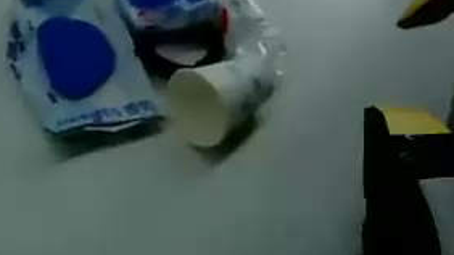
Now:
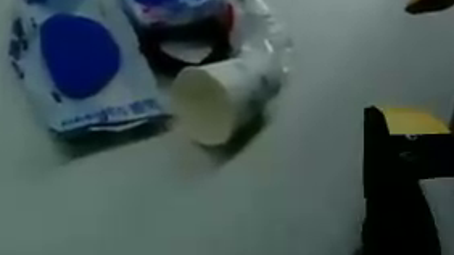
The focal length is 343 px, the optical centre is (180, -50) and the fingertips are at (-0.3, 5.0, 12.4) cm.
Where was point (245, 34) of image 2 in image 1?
[239, 37]
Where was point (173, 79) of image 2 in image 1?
[166, 81]
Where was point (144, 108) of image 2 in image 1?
[138, 109]
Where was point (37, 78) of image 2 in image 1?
[34, 79]
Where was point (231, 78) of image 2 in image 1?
[224, 80]
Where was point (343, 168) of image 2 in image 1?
[340, 169]
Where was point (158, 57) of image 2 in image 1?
[153, 59]
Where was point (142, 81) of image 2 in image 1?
[137, 83]
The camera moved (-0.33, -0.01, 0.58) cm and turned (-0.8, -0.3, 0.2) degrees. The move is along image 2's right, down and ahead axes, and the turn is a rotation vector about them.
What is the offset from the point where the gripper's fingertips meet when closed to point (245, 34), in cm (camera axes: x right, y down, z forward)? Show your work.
Match in image 1: (239, 37)
Lens distortion: small
Corrected for the turn = (239, 37) rotated by (0.8, 0.3, -0.2) degrees = (241, 32)
Parallax in x = 241 - 245 = -4 px, too small to triangulate
Depth by eye: about 36.3 cm
Right of the camera: about 7.1 cm
Down from the camera: about 9.2 cm
Offset = (right, down, depth) - fingertips = (7.1, 9.2, 36.3) - (-0.3, 5.0, 12.4) = (7.4, 4.2, 23.9) cm
If I closed now, would that point be between the fingertips? no
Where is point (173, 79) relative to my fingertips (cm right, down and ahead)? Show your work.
Match in image 1: (166, 81)
Lens distortion: small
Corrected for the turn = (166, 81) rotated by (0.8, 0.3, -0.2) degrees = (168, 76)
Parallax in x = 168 - 173 = -5 px, too small to triangulate
Depth by eye: about 32.1 cm
Right of the camera: about -0.8 cm
Down from the camera: about 12.7 cm
Offset = (right, down, depth) - fingertips = (-0.8, 12.7, 32.1) - (-0.3, 5.0, 12.4) = (-0.5, 7.7, 19.7) cm
If I closed now, would that point be between the fingertips? no
